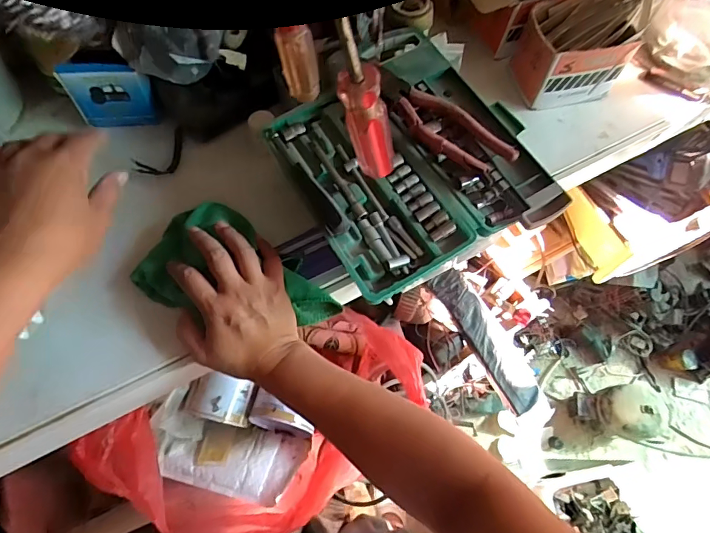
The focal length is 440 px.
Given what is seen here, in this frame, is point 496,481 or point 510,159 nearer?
point 496,481

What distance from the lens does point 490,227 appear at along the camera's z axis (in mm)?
422

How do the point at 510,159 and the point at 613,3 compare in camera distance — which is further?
the point at 613,3

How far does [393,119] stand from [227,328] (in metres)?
0.271

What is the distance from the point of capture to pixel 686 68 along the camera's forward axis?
0.601 m

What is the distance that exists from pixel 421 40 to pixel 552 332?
1210 mm

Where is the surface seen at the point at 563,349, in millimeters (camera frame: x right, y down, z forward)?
(680, 270, 1447)

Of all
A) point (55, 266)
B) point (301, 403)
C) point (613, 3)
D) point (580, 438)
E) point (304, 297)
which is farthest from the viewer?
point (580, 438)

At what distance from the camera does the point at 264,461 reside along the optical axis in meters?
0.602

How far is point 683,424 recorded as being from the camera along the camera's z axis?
1.419m

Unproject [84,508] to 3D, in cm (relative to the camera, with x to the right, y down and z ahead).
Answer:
(-38.8, 34.7, 63.6)

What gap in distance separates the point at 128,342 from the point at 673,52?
2.566 ft

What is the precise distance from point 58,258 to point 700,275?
1.856m

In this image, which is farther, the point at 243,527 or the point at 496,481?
the point at 243,527

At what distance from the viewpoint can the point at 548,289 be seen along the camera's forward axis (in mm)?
1353

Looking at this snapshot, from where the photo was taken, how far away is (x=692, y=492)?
4.477ft

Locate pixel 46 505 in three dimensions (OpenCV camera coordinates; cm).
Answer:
(-41.6, 32.2, 59.8)

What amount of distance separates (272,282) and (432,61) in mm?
291

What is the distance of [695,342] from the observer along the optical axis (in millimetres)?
1396

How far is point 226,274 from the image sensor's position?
42.0 centimetres

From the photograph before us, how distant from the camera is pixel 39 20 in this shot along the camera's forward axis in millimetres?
508

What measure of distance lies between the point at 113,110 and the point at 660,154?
93.4cm

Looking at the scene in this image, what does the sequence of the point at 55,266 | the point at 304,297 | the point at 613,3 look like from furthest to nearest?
the point at 613,3 → the point at 304,297 → the point at 55,266
